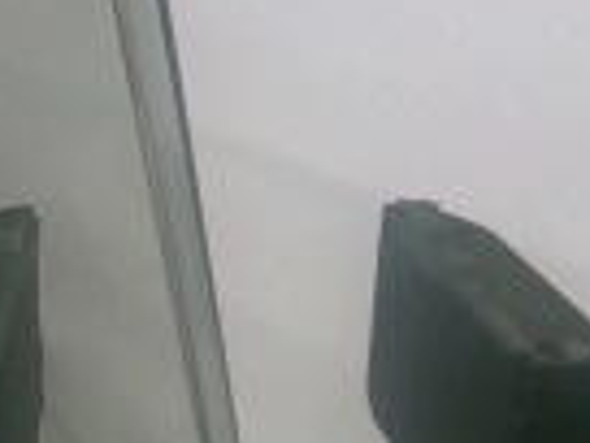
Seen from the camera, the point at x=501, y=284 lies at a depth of 8.7 centimetres.
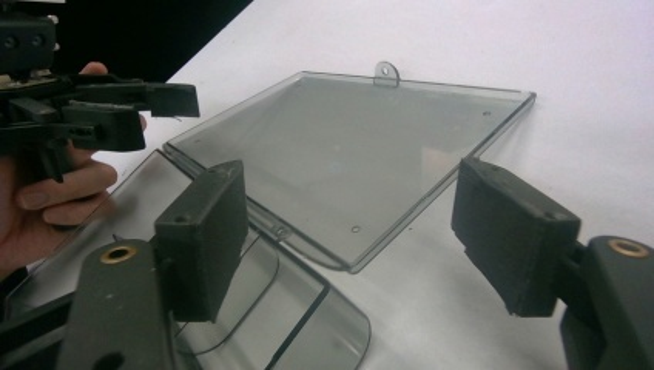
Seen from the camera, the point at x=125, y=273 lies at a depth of 6.2 centimetres.
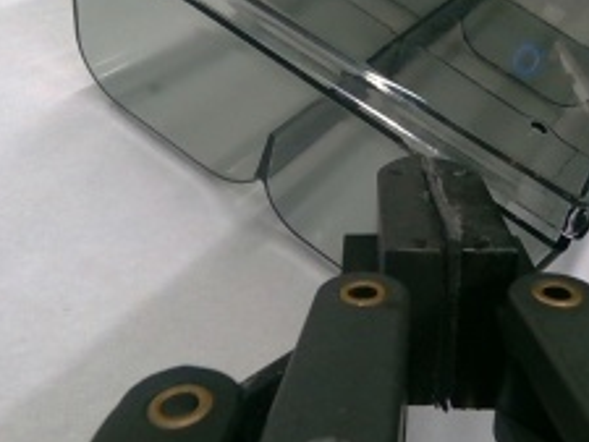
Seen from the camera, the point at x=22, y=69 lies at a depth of 15.4 centimetres.
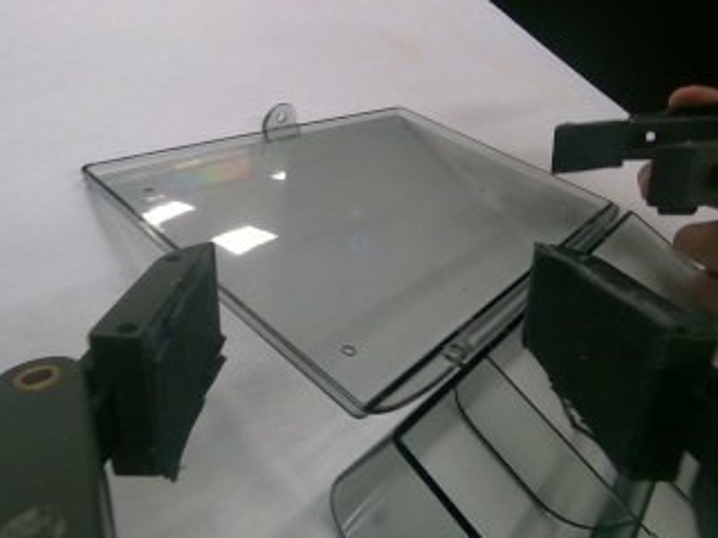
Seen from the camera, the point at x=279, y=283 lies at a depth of 16.7 centimetres.
